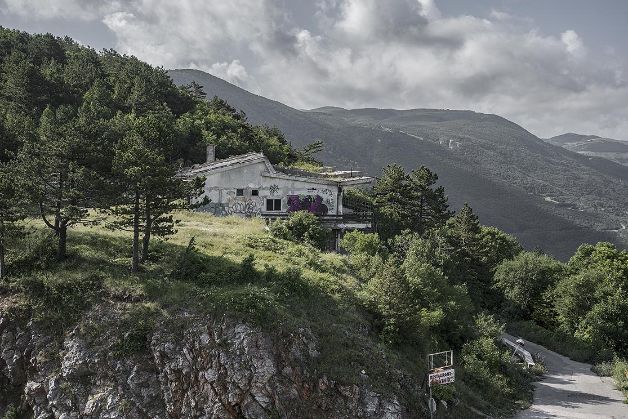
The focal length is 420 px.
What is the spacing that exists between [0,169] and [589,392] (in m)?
35.2

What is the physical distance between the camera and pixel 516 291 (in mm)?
49826

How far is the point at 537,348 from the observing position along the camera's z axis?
1479 inches

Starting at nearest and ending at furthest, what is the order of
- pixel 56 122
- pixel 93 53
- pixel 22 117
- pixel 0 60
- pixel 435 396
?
pixel 435 396 → pixel 56 122 → pixel 22 117 → pixel 0 60 → pixel 93 53

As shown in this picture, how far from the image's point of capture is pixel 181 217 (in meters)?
32.7

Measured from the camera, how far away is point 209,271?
20.4 metres

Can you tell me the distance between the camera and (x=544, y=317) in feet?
150

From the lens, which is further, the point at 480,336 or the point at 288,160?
the point at 288,160

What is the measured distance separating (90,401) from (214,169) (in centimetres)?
2237

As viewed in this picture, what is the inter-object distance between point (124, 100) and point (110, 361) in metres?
46.0

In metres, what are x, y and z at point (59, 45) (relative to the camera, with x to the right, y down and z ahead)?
(-43.25, -27.86, 72.53)

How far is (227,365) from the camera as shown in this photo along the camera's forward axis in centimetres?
1520

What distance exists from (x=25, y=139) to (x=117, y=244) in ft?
53.3

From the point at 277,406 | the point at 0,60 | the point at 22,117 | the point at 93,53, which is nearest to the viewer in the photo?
the point at 277,406

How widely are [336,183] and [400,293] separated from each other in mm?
18696

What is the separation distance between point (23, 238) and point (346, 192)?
32400 millimetres

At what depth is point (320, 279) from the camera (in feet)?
70.1

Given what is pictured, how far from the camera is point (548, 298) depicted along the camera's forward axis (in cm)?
4585

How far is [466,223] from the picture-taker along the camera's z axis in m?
52.8

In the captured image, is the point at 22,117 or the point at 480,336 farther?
the point at 22,117

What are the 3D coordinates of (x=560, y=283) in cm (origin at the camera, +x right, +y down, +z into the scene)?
(2593, 779, 4351)

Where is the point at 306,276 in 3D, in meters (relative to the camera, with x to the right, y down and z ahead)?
(-0.40, 3.44, 21.43)

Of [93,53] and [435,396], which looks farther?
[93,53]
